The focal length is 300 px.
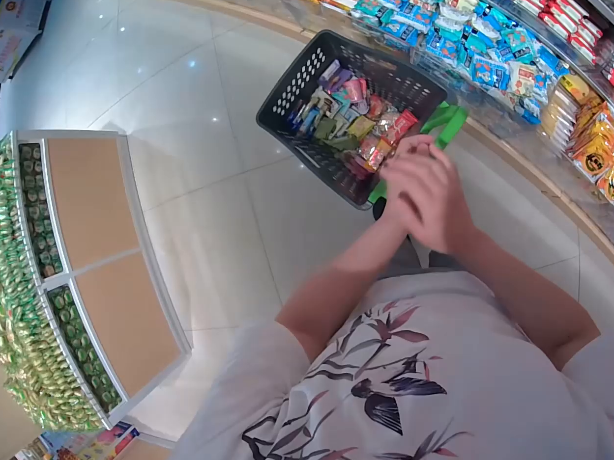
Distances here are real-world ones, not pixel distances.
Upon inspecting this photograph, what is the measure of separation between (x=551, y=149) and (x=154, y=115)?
1.945 m

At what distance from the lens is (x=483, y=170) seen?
1.163 m

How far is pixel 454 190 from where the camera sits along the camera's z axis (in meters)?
0.330

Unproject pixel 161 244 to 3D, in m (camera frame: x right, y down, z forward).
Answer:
(-0.884, 0.085, 1.676)

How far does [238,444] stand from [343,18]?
1.012 meters

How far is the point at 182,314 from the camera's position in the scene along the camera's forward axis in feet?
5.645

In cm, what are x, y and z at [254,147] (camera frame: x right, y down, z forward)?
(-25.6, -39.2, 139.3)

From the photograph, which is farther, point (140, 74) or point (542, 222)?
point (140, 74)

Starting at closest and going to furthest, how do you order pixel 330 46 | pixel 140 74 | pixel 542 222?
pixel 330 46, pixel 542 222, pixel 140 74

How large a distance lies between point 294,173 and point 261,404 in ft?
4.214

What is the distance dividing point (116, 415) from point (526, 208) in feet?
7.518

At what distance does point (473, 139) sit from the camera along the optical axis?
1132 millimetres

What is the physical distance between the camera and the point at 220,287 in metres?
1.601

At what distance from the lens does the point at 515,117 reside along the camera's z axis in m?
0.680

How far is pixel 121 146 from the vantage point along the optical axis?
63.91 inches

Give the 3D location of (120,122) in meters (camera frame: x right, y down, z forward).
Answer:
(-1.260, -0.714, 1.646)

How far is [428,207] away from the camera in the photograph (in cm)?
33.1

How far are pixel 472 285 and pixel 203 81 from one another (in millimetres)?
1616

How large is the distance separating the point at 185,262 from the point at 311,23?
1368mm

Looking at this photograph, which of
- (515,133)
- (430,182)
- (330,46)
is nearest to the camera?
(430,182)

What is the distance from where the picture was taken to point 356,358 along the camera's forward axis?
21.4 cm

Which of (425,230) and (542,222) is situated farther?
(542,222)

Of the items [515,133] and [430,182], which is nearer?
[430,182]
